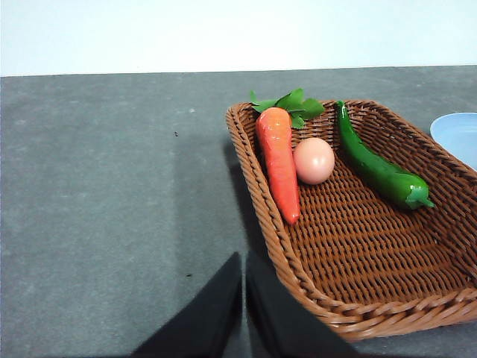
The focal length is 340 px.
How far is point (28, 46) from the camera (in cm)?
62.3
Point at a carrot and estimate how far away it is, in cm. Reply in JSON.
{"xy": [279, 159], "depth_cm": 33.1}
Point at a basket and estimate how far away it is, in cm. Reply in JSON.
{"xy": [358, 261], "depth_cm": 27.1}
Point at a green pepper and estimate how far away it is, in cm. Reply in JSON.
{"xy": [380, 168], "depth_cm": 33.9}
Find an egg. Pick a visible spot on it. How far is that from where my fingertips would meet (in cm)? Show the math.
Where the fingertips would meet: pixel (246, 260), depth ~ 12.3 cm
Egg: pixel (313, 159), depth ~ 33.6 cm
Forward = object depth - fingertip depth = 33.6 - 12.3 = 21.3 cm
Right of the fingertips ~ 6.8 cm
Down from the fingertips ~ -4.9 cm
Distance = sqrt(forward**2 + right**2 + down**2) = sqrt(21.3**2 + 6.8**2 + (-4.9)**2) = 22.9 cm
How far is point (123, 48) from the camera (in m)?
0.66
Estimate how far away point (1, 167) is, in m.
0.39
